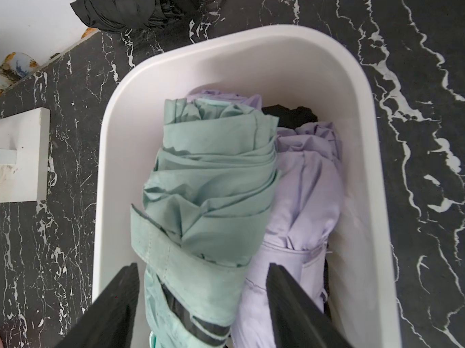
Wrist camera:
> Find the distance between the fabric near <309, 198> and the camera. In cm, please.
12.1 cm
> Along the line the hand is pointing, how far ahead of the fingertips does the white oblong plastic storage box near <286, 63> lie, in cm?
8.8 cm
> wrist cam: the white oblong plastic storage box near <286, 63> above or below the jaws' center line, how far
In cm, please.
Up: 6.8 cm
